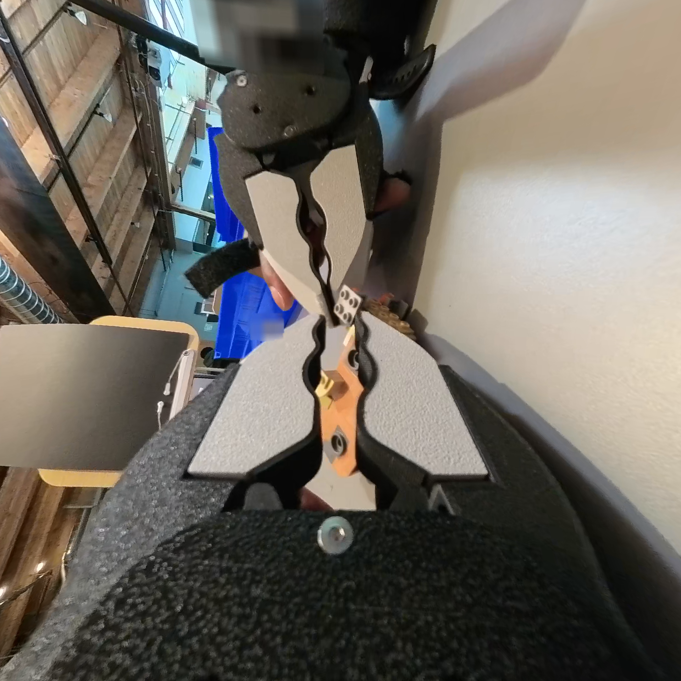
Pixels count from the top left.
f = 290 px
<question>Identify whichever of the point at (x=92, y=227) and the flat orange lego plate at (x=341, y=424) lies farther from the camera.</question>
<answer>The point at (x=92, y=227)</answer>
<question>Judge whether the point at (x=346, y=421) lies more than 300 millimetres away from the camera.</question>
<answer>No</answer>
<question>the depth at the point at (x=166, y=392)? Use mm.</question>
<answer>599 millimetres</answer>
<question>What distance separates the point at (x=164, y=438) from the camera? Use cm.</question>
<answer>7.0 centimetres</answer>
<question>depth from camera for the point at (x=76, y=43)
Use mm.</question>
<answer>3810 millimetres</answer>
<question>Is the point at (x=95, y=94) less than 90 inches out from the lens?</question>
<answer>No</answer>
